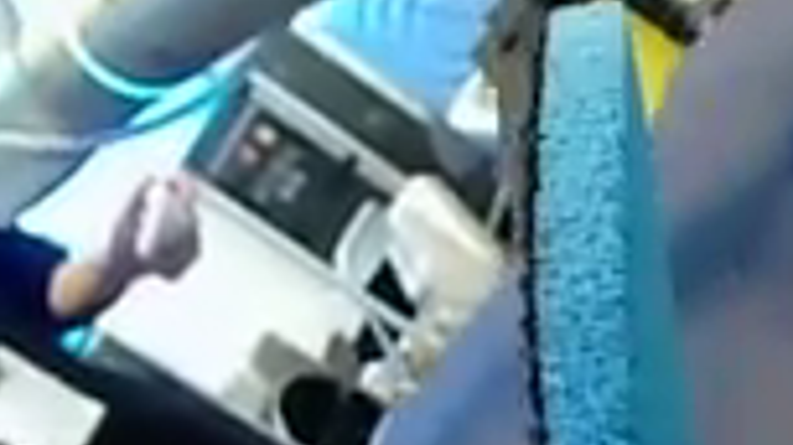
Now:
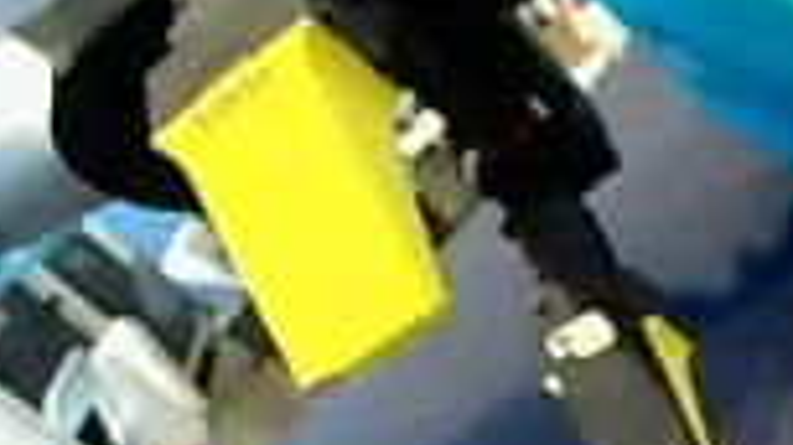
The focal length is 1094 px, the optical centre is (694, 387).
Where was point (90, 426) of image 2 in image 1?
[383, 279]
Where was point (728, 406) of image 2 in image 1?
out of view
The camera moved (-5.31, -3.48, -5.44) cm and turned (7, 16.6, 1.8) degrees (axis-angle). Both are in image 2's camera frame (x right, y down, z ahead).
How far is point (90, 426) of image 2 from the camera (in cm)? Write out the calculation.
Same point in image 1: (383, 279)
Lens distortion: too large to triangulate
Depth by eye ≈ 341.9 cm
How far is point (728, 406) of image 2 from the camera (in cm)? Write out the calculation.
Same point in image 1: out of view, so can't triangulate
Depth by eye ≈ 45.6 cm
